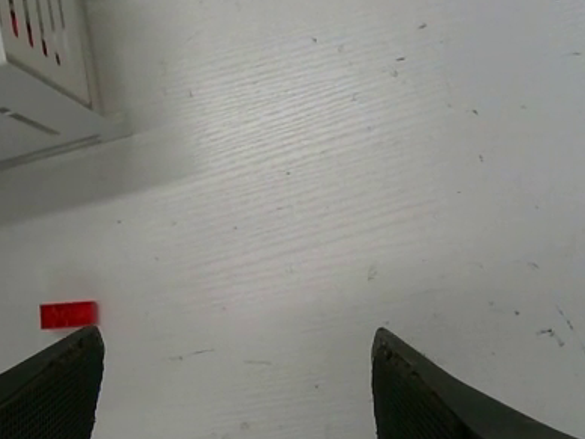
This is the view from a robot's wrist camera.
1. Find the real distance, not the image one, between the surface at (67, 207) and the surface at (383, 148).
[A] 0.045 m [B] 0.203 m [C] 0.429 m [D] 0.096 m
B
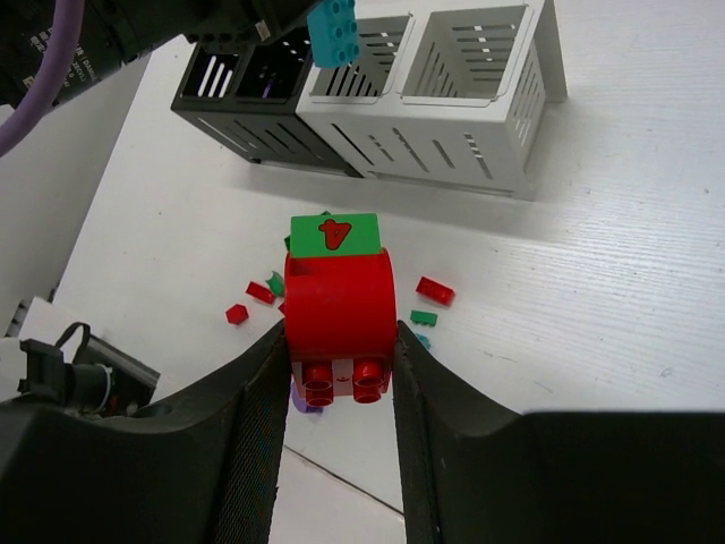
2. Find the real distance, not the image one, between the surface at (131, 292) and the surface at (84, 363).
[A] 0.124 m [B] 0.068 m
A
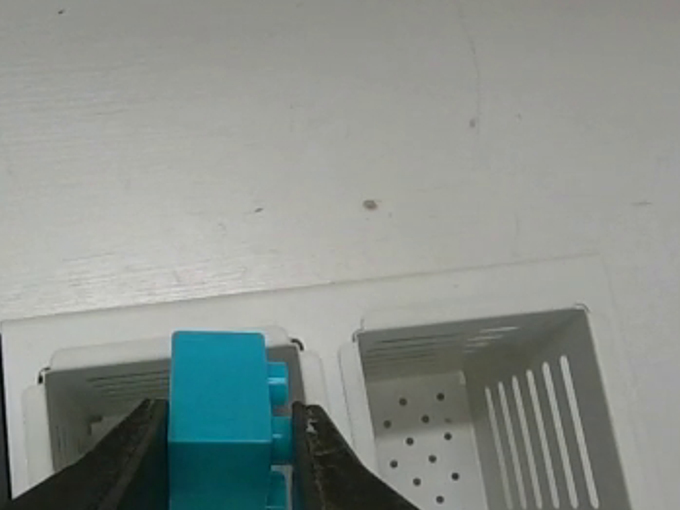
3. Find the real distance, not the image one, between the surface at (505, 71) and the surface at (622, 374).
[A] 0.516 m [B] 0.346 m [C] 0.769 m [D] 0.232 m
D
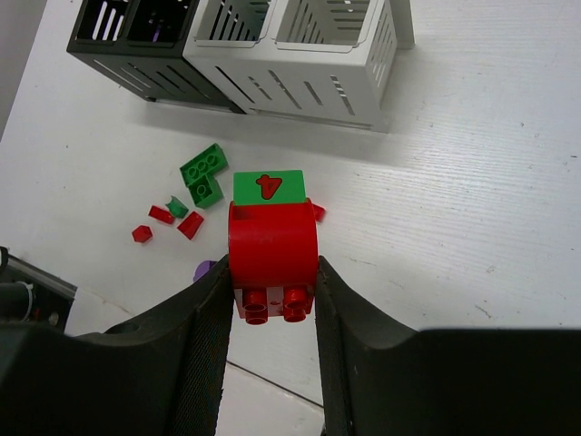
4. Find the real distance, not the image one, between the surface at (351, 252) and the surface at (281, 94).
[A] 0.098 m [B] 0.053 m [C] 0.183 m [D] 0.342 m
C
